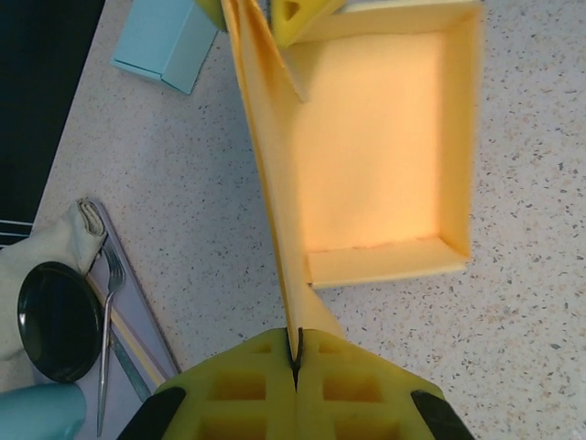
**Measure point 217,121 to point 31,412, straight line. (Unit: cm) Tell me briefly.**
Going straight from point 217,121 to point 31,412 covers 37.0 centimeters.

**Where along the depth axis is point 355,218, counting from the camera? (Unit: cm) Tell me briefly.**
The range from the camera to point 355,218 is 26.4 centimeters.

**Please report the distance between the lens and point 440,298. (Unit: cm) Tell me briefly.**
Relative to the camera, point 440,298 sits at a depth of 27.4 centimeters.

